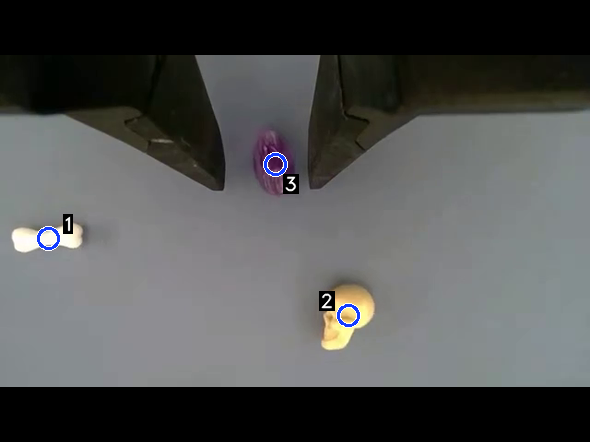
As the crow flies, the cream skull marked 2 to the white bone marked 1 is eleven centimetres.
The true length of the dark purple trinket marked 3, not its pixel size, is two centimetres.
